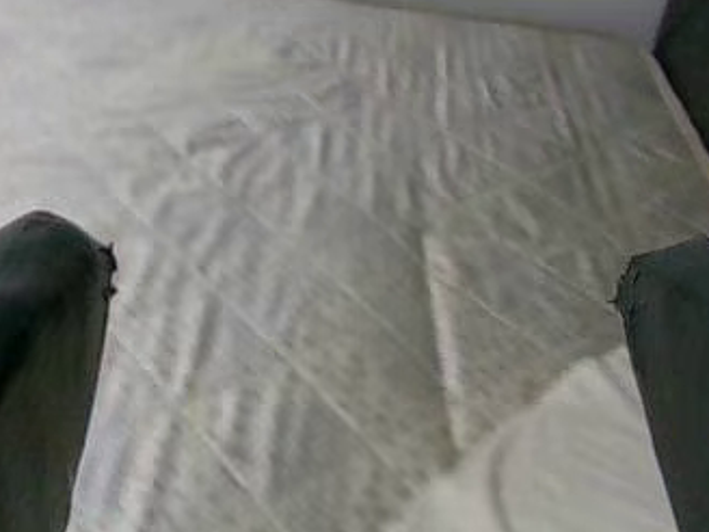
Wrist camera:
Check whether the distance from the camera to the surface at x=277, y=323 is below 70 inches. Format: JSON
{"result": true}
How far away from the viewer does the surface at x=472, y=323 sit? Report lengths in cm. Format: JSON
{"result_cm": 74.1}
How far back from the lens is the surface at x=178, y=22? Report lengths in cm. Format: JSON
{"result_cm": 109.8}
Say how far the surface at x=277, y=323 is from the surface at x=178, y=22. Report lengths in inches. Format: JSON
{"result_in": 21.9}
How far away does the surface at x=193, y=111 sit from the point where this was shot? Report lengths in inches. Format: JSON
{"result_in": 36.6}
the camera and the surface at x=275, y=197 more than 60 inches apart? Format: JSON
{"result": false}
